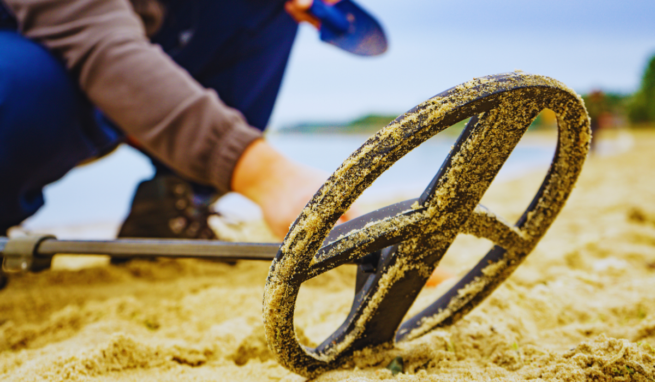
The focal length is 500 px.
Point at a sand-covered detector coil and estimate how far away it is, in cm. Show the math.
Location: (423, 218)
Endpoints: (271, 349), (570, 90)
Span in the image = √((570 - 271)² + (349 - 90)²) = 396 px
True span ≈ 28.7 cm
Depth = focal length × true span / span in the image = 500 × 28.7 / 396 = 36.2 cm
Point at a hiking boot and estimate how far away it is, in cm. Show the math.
Location: (166, 212)
Endpoints: (131, 209), (215, 213)
Span in the image = √((215 - 131)² + (213 - 209)²) = 84 px
True span ≈ 13.2 cm
Depth = focal length × true span / span in the image = 500 × 13.2 / 84 = 78.6 cm
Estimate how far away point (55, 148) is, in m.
0.619
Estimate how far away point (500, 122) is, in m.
0.351
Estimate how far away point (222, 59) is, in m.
0.829
